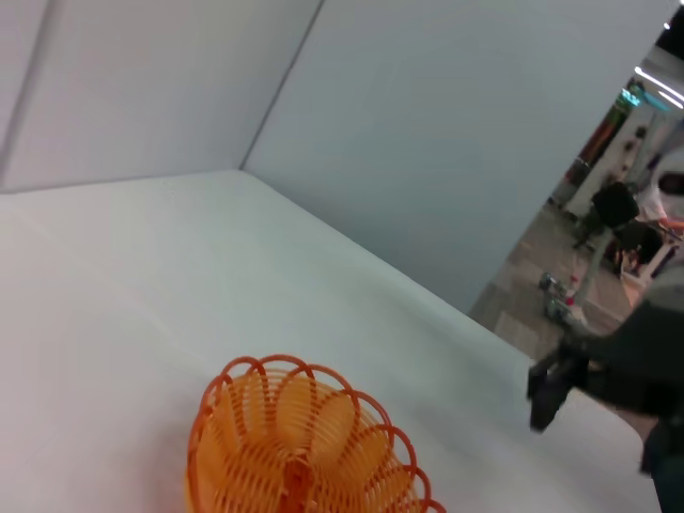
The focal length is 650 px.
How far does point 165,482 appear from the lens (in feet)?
1.075

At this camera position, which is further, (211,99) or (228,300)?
(211,99)

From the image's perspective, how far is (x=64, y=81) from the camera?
0.479m

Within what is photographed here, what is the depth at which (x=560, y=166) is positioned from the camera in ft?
2.541

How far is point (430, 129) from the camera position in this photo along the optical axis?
2.566ft

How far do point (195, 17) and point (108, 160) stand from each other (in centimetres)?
14.6

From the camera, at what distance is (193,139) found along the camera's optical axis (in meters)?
0.682

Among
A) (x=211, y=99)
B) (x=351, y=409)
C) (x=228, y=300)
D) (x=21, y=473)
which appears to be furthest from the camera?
(x=211, y=99)

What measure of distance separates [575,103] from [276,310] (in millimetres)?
441

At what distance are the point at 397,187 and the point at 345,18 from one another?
0.680 feet

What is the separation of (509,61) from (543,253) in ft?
13.098

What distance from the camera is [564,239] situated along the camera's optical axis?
190.54 inches

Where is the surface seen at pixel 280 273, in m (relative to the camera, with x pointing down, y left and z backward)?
(0.013, 0.051, -0.611)

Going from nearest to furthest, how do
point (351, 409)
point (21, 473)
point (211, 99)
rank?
point (21, 473), point (351, 409), point (211, 99)

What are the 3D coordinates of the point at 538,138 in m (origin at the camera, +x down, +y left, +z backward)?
(-0.142, -0.238, -0.767)

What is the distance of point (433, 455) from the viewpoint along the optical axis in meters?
0.471

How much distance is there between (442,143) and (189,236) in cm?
35.0

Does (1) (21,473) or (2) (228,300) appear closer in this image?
(1) (21,473)

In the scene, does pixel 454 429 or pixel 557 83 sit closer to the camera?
pixel 454 429

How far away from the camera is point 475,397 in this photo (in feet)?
1.932

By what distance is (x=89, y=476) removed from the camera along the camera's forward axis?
12.14 inches

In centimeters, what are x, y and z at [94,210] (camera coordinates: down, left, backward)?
(-4.1, 19.7, -53.9)

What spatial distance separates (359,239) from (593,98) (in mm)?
320
